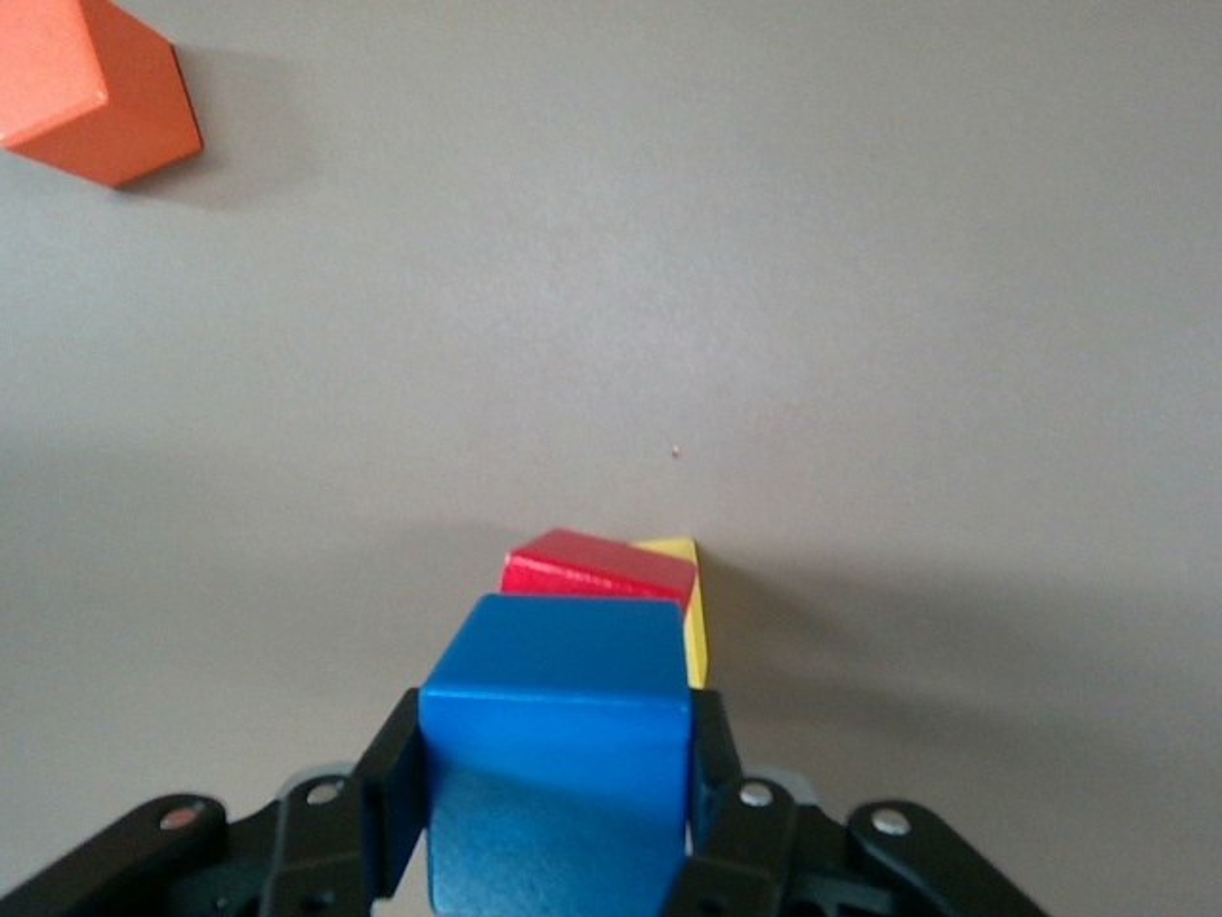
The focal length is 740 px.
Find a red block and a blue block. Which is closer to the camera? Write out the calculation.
Red block: pixel (566, 562), depth ≈ 20.5 cm
Blue block: pixel (554, 702), depth ≈ 12.9 cm
Compare the depths: 12.9 < 20.5
Closer to the camera: blue block
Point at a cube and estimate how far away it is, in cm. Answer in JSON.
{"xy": [96, 106], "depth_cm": 27.3}
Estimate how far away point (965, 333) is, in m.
0.272
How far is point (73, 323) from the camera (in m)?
0.334
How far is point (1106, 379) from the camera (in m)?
0.265
